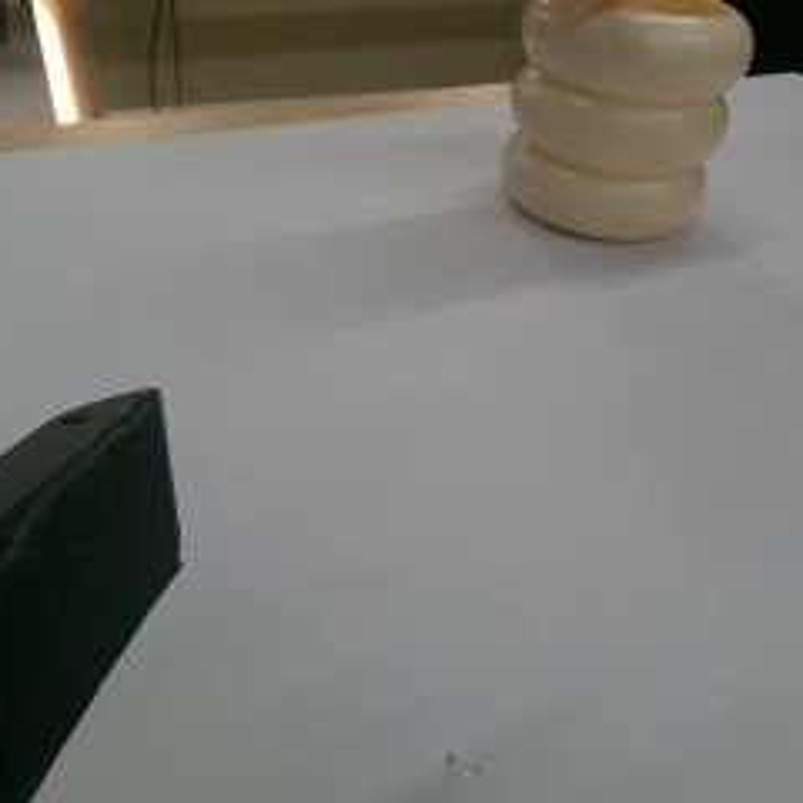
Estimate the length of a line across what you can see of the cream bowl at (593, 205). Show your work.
Physical span ~ 9.6 cm
Opposite edges: (503, 176), (697, 212)
Span in the image = sqrt((697 - 503)**2 + (212 - 176)**2) = 197 px
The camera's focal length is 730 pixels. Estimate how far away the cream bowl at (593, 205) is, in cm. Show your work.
Distance = focal length * physical span / span in the image = 730 * 9.6 / 197 = 35.6 cm
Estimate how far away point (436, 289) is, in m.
0.311
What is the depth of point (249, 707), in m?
0.161
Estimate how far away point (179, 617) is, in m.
0.177
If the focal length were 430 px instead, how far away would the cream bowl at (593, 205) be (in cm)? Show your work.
Distance = focal length * physical span / span in the image = 430 * 9.6 / 197 = 21.0 cm
